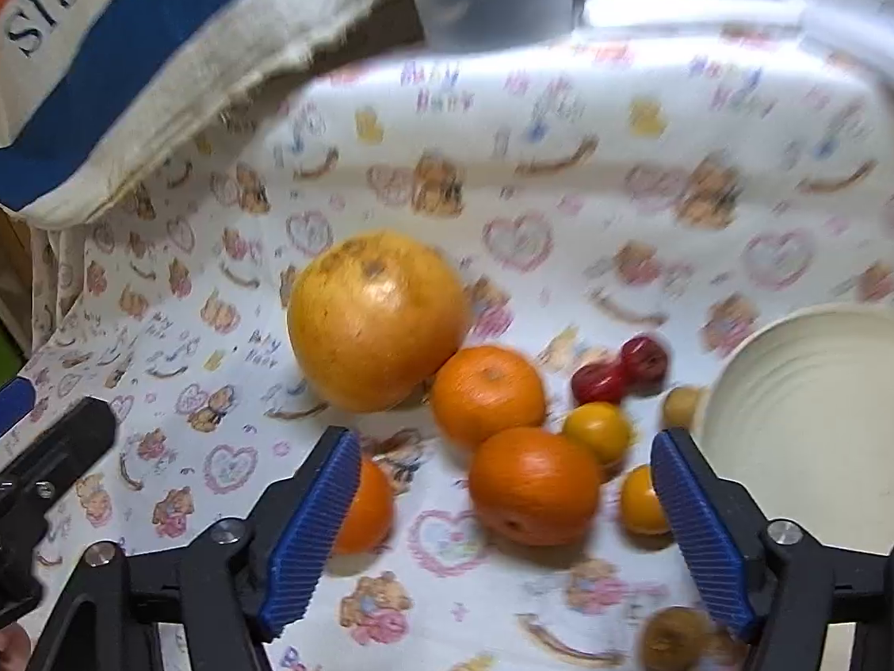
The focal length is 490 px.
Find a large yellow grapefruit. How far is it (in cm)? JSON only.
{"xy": [377, 322], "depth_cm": 18.9}
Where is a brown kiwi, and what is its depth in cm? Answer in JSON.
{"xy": [671, 642], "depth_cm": 12.3}
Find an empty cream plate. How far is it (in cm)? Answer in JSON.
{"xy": [872, 468], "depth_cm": 16.3}
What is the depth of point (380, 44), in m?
0.253
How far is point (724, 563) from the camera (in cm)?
6.9
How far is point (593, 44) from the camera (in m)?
0.196
